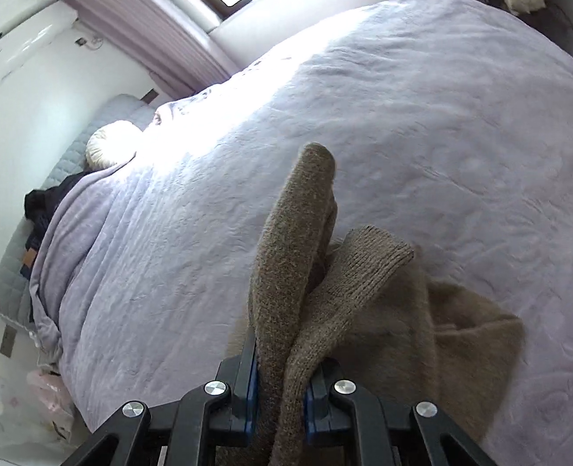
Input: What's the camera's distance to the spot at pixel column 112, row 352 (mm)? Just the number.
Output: 450
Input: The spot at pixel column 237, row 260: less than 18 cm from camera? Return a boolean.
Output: False
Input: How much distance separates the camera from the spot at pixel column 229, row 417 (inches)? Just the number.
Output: 2.5
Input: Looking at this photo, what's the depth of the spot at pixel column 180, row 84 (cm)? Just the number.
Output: 185.3
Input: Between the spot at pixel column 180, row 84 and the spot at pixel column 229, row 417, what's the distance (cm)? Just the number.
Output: 235.8
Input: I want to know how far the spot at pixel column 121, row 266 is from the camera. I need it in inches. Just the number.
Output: 27.0
